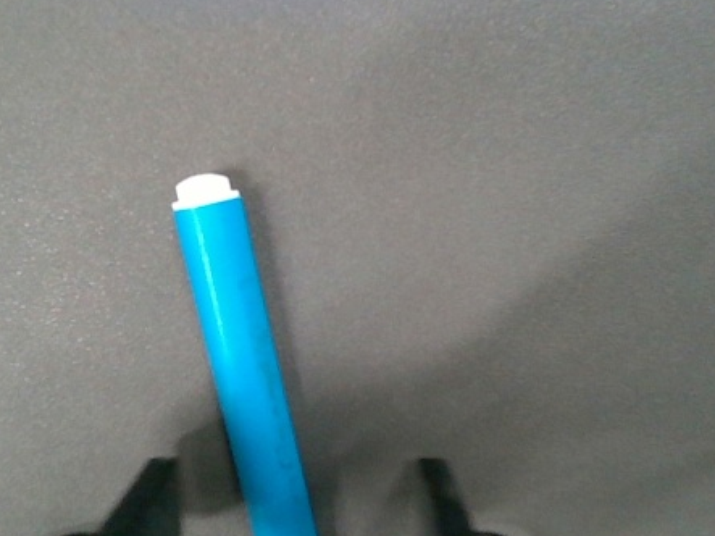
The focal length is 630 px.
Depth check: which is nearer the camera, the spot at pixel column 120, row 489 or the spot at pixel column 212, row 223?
spot at pixel column 212, row 223
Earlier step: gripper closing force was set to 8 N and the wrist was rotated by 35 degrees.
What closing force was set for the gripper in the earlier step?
The gripper closing force was set to 8 N.
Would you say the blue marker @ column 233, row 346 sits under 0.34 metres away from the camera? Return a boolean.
True
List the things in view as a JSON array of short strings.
["blue marker-like object with a white end", "grey surface", "two dark gripper tips"]
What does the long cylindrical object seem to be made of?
It seems to be made of smooth, shiny plastic.
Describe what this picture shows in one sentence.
A blue cylindrical object with a white end, like a marker, lies on a plain grey surface, with blurry dark gripper tips at the bottom edge.
